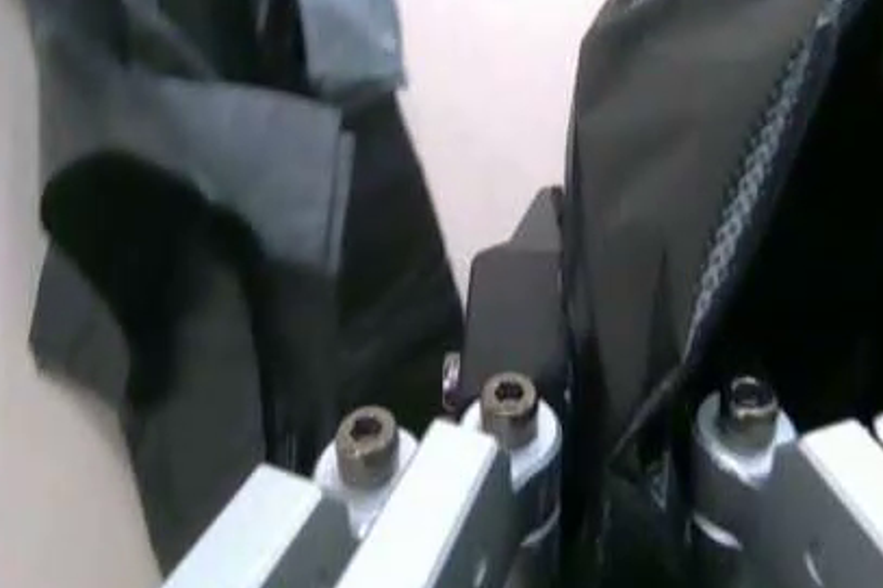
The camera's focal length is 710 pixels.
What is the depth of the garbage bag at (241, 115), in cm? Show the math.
True size ~ 17.7 cm
Opposite edges: (42, 159), (403, 81)
Apparent size = sqrt((403 - 42)**2 + (159 - 81)**2) = 369 px
Distance from the camera = focal length * true size / apparent size = 710 * 17.7 / 369 = 34.1 cm
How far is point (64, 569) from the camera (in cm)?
34.6
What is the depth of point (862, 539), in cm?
7.0
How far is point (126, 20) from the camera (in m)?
0.339
